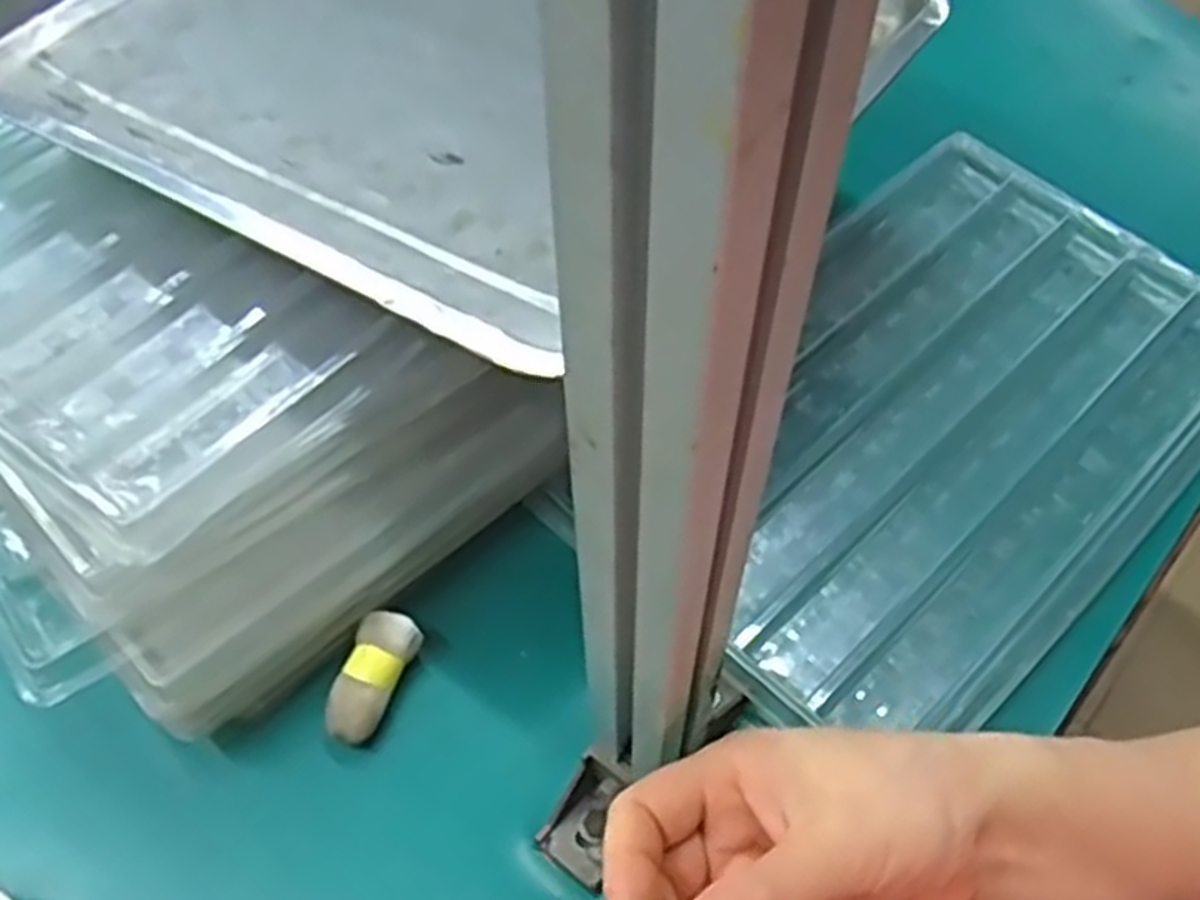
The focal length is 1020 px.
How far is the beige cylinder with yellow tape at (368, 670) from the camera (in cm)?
39.7
